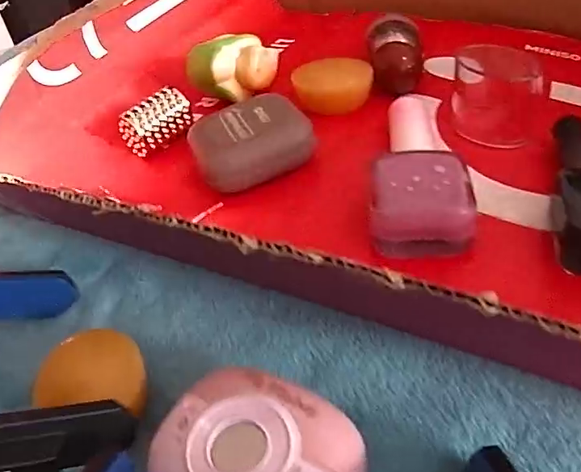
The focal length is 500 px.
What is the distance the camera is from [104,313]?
16.9 centimetres

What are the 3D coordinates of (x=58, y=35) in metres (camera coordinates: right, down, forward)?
(-0.134, -0.122, 0.252)

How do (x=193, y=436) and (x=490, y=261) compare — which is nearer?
(x=193, y=436)

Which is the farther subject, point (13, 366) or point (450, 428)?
point (13, 366)

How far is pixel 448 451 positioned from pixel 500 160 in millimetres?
124

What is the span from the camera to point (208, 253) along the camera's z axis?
0.147 meters

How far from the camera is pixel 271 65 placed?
0.242 meters

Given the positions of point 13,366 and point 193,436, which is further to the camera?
point 13,366

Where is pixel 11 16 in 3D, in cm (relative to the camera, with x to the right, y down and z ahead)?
(-121.3, -102.8, 180.0)

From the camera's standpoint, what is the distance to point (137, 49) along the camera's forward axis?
11.44 inches

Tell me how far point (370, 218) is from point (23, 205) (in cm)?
15.4

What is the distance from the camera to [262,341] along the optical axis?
148mm

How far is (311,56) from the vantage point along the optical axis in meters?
0.289

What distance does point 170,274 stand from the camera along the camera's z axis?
0.579 ft

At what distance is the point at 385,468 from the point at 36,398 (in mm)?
103

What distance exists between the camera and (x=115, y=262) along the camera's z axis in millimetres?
188

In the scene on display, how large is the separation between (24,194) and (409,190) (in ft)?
0.482
